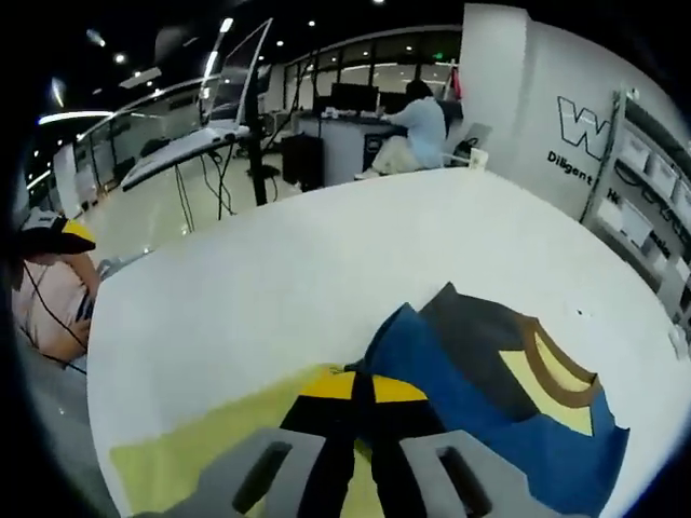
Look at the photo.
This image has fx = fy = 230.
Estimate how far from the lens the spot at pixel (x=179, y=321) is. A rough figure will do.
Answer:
176 mm.
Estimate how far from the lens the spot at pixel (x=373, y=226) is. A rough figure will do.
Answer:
325 mm.
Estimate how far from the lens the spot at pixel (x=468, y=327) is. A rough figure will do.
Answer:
192 mm.
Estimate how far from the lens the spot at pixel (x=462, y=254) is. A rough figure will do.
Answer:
290 mm.
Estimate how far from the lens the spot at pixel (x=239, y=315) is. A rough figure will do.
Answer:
193 mm.
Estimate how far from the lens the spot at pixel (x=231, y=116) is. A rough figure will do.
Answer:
317 mm.
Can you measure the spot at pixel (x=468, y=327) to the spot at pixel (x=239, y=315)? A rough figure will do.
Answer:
216 mm.
